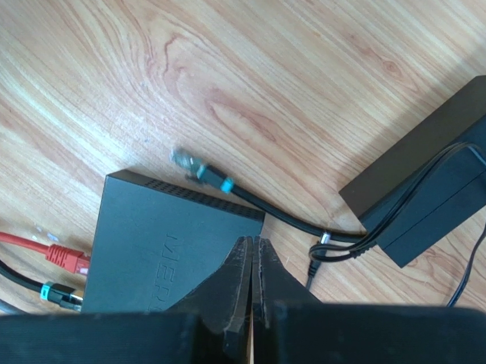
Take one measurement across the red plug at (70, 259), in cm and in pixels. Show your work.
True size ≈ 3.1 cm
Edge pixels: (46, 253), (89, 265)
Apparent size = sqrt((89 - 46)^2 + (265 - 253)^2) = 45 px
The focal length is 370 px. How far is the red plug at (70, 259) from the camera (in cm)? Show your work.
Depth = focal length * true size / apparent size = 370 * 3.1 / 45 = 25.5 cm
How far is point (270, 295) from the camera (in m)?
0.086
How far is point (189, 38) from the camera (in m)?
0.222
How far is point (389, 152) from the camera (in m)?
0.222
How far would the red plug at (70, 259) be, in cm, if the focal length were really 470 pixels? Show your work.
Depth = focal length * true size / apparent size = 470 * 3.1 / 45 = 32.4 cm
